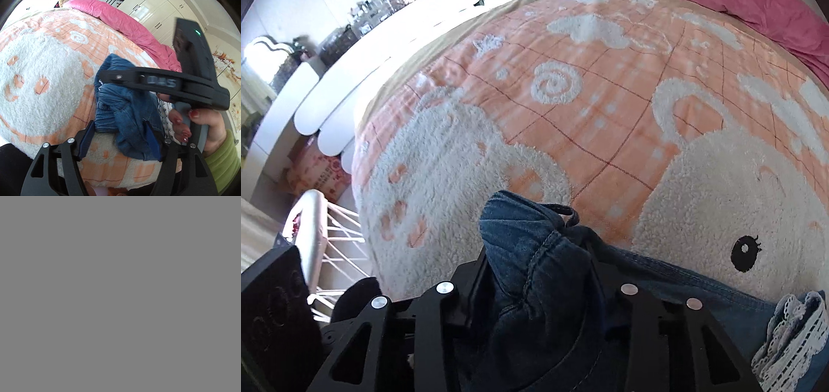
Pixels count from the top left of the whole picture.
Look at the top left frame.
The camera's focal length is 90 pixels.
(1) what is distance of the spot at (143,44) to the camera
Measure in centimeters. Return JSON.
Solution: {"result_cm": 72.6}
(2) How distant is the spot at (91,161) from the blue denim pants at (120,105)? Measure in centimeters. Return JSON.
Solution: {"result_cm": 8.1}
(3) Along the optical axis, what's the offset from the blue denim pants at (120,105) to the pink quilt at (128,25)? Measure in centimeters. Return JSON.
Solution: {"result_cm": 50.0}
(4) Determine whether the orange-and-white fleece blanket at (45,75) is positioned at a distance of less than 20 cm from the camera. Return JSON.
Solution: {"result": true}
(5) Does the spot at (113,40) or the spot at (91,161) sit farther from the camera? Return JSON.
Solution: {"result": "spot at (113,40)"}
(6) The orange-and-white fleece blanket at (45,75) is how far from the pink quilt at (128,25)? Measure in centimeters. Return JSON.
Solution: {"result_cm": 80.5}
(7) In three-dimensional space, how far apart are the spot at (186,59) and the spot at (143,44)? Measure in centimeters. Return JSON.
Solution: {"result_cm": 78.8}
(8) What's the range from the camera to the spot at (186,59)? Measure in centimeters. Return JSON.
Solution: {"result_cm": 9.1}
